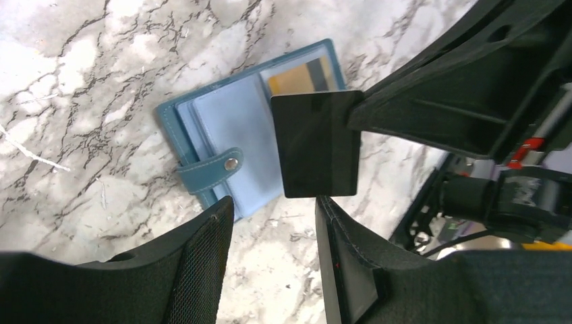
Is the gripper's aim off the dark credit card @ [316, 143] by no more than 1 cm?
no
How far ahead of the fingertips is the dark credit card @ [316, 143], measured along the gripper's pointing direction (centimeters)? Reply in plain English.
I'd say 4.9 cm.
